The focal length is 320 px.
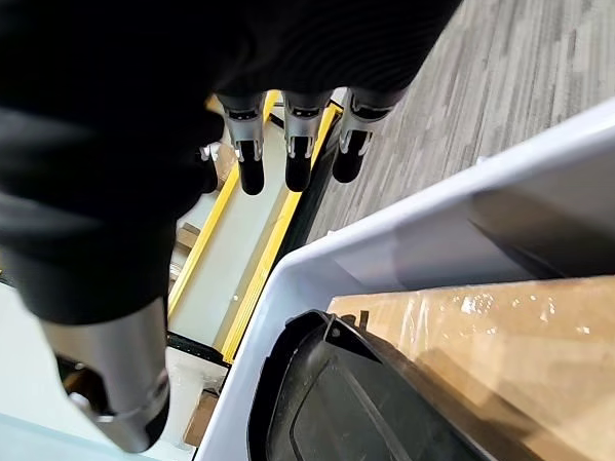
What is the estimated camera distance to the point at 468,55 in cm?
97.2

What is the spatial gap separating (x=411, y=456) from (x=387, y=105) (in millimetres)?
118

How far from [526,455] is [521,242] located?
84 millimetres

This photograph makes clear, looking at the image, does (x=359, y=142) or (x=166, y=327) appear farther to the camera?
(x=359, y=142)

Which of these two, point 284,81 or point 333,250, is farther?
point 333,250

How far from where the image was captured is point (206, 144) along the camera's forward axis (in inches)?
2.38

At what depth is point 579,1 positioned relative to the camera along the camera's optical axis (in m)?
0.724

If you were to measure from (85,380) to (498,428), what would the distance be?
0.401 feet

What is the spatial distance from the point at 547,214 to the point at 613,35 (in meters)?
0.754

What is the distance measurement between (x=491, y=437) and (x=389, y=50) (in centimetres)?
12.0

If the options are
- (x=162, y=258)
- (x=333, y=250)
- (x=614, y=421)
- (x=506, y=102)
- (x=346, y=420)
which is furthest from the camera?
(x=506, y=102)

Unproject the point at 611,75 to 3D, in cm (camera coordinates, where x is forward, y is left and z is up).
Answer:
(58.8, -51.7, 26.4)

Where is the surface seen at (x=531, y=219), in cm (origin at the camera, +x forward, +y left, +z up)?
(13.5, -8.8, 0.4)

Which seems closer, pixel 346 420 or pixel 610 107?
pixel 610 107

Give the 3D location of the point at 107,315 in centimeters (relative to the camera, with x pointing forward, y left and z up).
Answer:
(6.0, 3.9, -1.7)

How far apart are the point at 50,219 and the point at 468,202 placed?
0.146 metres

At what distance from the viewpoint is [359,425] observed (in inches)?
5.19

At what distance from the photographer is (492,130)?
77.3cm

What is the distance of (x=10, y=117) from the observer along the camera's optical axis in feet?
0.135

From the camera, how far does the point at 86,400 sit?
68mm

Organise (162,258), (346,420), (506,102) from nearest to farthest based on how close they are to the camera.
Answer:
(162,258) → (346,420) → (506,102)

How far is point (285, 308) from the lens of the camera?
0.330 m

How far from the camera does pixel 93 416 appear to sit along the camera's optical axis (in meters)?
0.071
